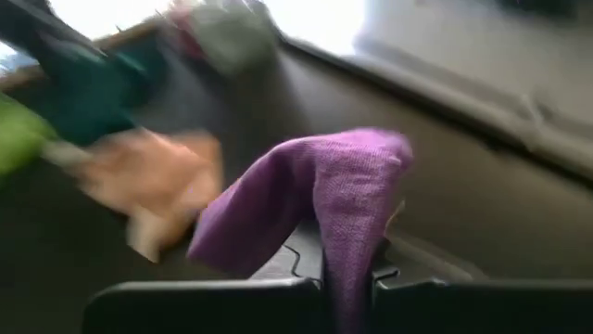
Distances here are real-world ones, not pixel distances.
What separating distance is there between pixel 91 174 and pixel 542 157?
599 mm

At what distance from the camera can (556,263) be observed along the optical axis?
32.1 cm

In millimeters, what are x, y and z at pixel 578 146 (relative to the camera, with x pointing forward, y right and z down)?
(396, 365, -31)

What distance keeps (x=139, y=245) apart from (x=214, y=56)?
14.30 inches

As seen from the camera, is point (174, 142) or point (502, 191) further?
point (174, 142)

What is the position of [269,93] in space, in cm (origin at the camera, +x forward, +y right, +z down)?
(51.8, -5.7, -13.0)

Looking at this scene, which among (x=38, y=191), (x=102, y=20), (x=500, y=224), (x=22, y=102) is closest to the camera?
(x=500, y=224)

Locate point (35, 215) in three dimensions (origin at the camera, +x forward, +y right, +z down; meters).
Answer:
(0.394, -0.351, 0.061)

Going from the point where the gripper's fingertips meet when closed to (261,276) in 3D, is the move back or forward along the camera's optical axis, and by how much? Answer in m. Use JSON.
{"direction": "back", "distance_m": 0.048}

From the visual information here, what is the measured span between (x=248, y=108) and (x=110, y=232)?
26.5 cm

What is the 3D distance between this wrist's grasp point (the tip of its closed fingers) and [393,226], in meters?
0.272

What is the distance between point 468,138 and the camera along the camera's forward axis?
431mm

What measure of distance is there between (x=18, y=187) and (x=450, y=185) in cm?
59.5

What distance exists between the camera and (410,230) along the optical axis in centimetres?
35.3

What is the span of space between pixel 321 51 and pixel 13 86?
0.574m

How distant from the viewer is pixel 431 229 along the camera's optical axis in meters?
0.352

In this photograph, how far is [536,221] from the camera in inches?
13.78

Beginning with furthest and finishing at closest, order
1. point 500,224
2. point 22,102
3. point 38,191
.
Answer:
point 22,102, point 38,191, point 500,224

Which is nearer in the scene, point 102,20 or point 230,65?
point 230,65

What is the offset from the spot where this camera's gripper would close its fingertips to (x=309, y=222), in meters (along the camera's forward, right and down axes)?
(-0.020, -0.009, -0.003)

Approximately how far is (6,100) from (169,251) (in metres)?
0.471

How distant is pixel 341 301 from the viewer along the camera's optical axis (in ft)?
0.230

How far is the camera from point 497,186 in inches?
15.02

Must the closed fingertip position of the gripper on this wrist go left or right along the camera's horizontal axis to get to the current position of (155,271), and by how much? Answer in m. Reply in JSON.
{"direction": "left", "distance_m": 0.176}

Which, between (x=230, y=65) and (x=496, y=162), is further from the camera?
(x=230, y=65)

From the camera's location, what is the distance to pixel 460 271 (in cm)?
32.0

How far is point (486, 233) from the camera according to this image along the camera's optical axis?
1.133 ft
